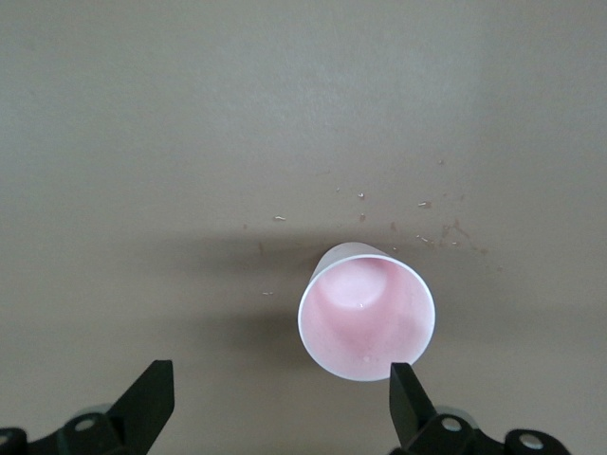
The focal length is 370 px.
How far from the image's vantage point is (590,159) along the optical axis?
271 mm

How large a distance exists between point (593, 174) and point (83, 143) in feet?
1.252

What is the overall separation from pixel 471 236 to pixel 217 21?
0.801 feet

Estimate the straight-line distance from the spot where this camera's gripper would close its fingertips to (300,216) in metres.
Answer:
0.138

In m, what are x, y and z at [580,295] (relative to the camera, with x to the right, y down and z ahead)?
(0.218, 0.051, 0.289)

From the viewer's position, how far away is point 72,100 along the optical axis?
10.49 inches

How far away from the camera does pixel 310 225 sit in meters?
0.282

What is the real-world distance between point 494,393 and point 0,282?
0.413 m

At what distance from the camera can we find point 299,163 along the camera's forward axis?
10.77 inches

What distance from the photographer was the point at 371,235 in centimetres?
28.3

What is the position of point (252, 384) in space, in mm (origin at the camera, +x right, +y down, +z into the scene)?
(-45, 127, 305)

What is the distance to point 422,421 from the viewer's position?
0.112 meters

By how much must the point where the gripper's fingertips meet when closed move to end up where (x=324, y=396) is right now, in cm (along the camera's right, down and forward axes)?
(2.6, 7.6, 14.2)

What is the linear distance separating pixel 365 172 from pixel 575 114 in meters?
0.158

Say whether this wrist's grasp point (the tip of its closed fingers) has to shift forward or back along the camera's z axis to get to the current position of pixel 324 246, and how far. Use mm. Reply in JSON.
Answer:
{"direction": "forward", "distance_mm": 120}

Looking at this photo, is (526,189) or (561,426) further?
(561,426)

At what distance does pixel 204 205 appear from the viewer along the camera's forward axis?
0.917 feet

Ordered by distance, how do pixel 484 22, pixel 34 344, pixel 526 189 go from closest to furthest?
pixel 484 22 < pixel 526 189 < pixel 34 344

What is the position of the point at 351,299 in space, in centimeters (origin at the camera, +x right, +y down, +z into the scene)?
(3.5, 5.3, 29.0)

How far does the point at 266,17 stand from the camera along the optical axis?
10.06 inches

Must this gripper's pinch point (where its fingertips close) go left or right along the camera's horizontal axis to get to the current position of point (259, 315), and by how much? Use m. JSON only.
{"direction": "left", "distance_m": 0.027}

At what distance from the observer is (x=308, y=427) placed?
1.023ft

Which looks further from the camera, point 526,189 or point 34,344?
point 34,344

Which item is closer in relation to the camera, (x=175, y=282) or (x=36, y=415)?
(x=175, y=282)

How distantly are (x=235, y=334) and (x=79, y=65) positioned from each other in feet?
0.759

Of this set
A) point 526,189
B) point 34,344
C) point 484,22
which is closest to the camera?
point 484,22

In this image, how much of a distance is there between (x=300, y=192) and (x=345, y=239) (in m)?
0.050
